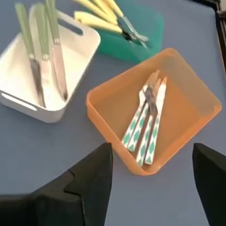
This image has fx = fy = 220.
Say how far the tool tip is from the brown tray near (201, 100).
17.1 inches

